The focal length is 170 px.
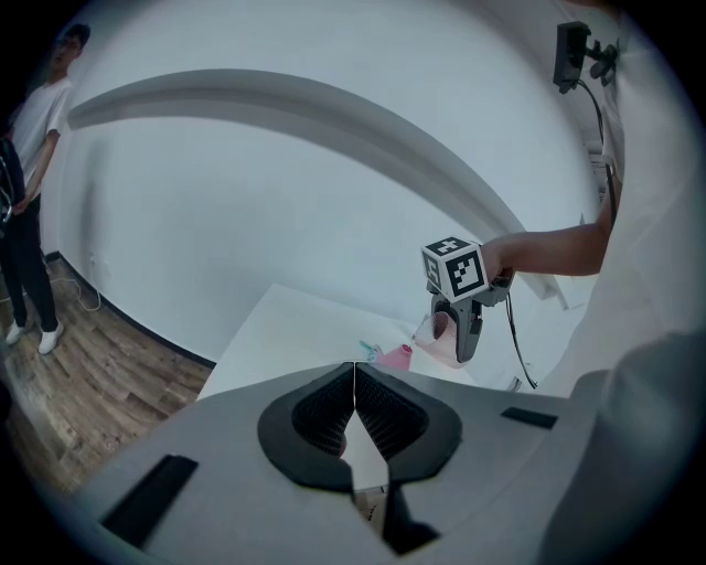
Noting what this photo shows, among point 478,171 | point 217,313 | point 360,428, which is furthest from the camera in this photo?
point 217,313

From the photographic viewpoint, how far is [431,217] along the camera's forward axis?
0.685 metres

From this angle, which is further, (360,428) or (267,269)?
(267,269)

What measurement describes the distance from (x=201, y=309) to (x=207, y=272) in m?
0.217

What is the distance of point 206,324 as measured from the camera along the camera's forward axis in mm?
691

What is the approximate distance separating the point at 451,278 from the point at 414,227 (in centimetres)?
55.3

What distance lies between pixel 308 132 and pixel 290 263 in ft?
1.732

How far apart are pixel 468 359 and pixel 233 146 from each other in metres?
0.979

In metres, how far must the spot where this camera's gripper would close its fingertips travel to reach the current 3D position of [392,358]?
0.224

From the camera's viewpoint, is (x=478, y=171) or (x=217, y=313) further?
(x=217, y=313)

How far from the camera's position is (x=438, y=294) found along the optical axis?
29.9 cm

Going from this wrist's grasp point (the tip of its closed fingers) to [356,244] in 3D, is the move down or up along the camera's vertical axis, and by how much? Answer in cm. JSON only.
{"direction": "up", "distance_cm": 21.5}

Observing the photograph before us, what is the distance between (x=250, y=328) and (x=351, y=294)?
454 mm

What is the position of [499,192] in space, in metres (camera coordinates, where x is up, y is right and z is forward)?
(0.391, 0.622, 0.529)

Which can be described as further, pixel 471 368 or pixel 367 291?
pixel 471 368

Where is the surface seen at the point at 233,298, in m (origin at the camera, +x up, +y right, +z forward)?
(-0.070, -0.559, 0.671)

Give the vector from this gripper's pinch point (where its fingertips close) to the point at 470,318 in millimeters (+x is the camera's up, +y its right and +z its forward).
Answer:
(0, 170, 113)

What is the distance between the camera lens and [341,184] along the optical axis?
589 millimetres

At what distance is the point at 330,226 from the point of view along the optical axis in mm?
638

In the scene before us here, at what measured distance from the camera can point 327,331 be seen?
0.494 metres

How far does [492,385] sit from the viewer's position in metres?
1.403

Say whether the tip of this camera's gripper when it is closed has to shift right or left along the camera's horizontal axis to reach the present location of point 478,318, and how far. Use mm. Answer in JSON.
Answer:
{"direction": "right", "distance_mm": 189}

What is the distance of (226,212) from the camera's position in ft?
1.802

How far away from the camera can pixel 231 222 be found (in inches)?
22.28

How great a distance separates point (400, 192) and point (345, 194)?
231mm

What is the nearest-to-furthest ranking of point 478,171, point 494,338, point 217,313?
point 478,171
point 217,313
point 494,338

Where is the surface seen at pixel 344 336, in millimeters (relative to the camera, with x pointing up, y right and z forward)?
(-166, -30, 510)
